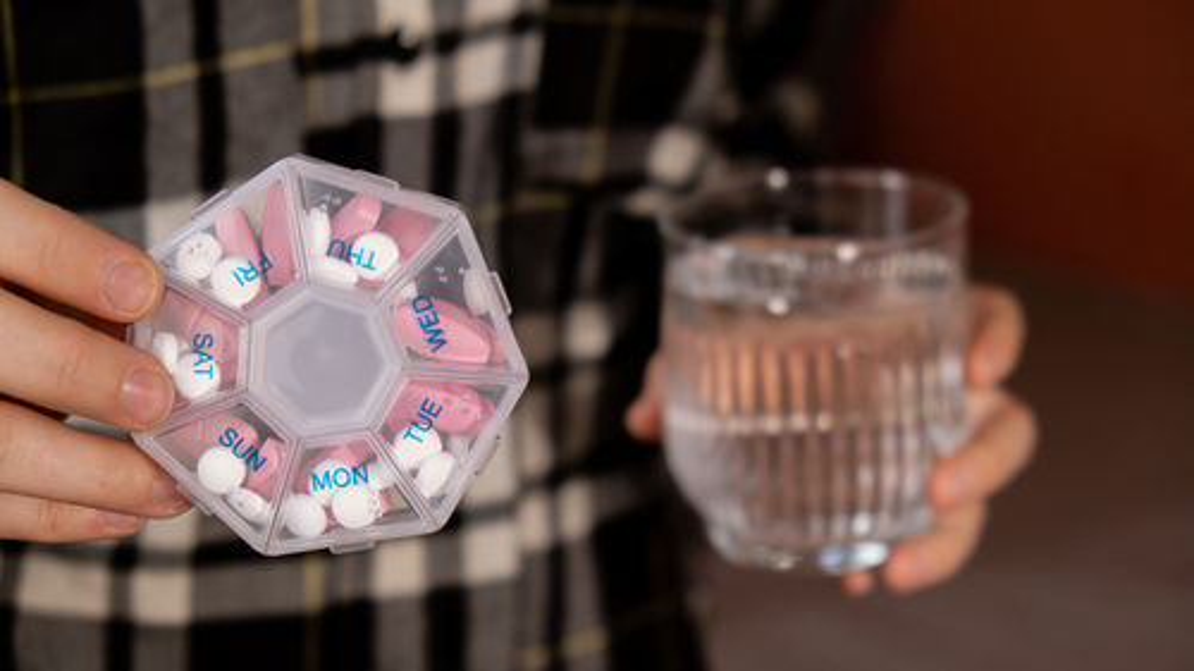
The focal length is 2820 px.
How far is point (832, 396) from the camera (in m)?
0.78
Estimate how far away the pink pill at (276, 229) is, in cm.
65.0
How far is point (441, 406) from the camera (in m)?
0.66
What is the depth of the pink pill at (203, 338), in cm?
65.6
